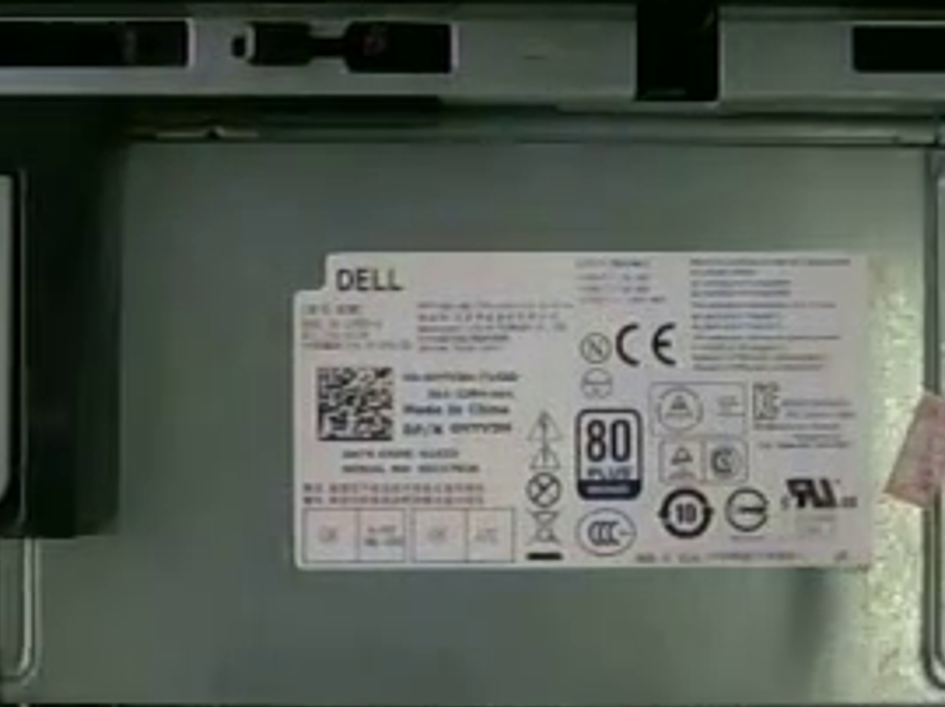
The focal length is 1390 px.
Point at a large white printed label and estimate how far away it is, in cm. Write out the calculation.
Location: (502, 407)
Endpoints: (295, 411), (866, 411)
Apparent span = 866 - 295 = 571 px
Real span ≈ 7.7 cm
Depth = focal length * real span / apparent span = 1390 * 7.7 / 571 = 18.7 cm
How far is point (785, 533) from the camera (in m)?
0.186
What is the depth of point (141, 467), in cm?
18.6
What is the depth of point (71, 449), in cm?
17.7
